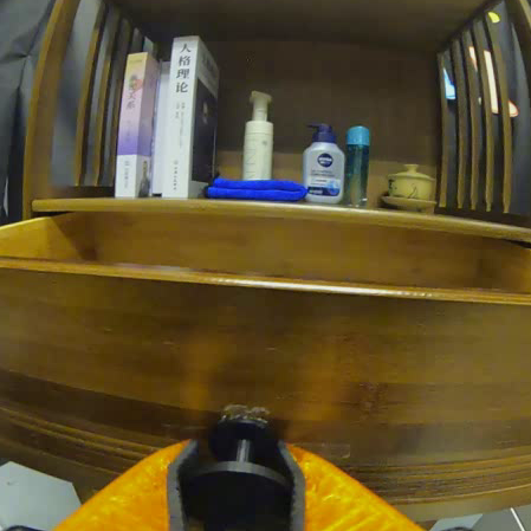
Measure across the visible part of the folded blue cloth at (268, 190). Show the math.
Real span ≈ 13.3 cm
Opposite edges: (207, 188), (307, 192)
Apparent span = sqrt((307 - 207)^2 + (192 - 188)^2) = 100 px
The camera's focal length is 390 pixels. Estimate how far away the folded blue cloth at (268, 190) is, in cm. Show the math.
Distance from the camera = focal length * real span / apparent span = 390 * 13.3 / 100 = 51.9 cm
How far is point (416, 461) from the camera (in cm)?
15.0
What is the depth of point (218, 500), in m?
0.109
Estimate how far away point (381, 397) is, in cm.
14.1
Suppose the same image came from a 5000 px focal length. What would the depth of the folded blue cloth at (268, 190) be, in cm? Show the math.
Distance from the camera = focal length * real span / apparent span = 5000 * 13.3 / 100 = 665.0 cm
